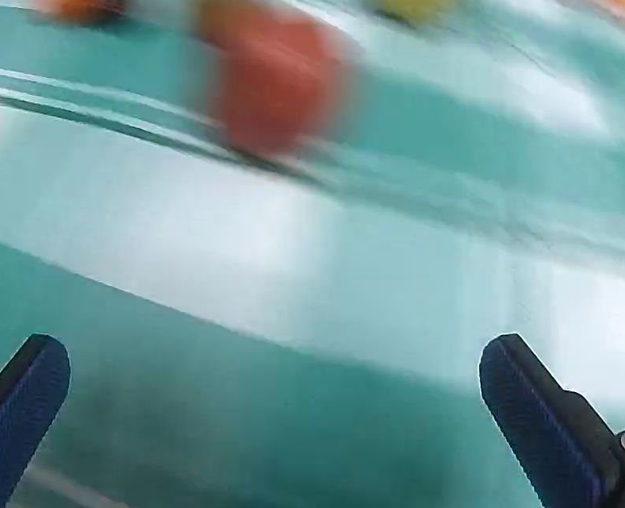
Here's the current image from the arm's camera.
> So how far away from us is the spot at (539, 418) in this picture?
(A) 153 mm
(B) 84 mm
(B) 84 mm
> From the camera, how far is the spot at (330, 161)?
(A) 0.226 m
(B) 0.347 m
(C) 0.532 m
(A) 0.226 m
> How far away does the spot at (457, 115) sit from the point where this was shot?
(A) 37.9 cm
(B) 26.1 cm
(B) 26.1 cm
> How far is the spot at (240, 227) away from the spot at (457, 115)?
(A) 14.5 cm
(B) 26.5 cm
(A) 14.5 cm
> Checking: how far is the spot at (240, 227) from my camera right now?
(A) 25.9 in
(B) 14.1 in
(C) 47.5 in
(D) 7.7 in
(D) 7.7 in
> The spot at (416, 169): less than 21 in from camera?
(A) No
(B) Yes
(B) Yes
